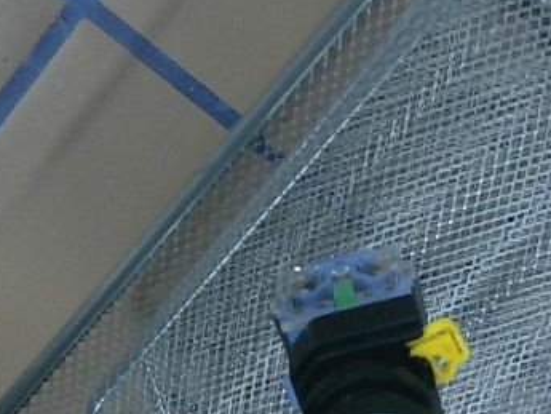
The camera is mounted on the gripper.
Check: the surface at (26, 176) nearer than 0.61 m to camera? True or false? true
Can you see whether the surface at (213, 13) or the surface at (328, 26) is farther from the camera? surface at (213, 13)
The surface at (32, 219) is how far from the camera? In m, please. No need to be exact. 0.38
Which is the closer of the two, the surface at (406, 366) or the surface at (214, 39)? surface at (406, 366)
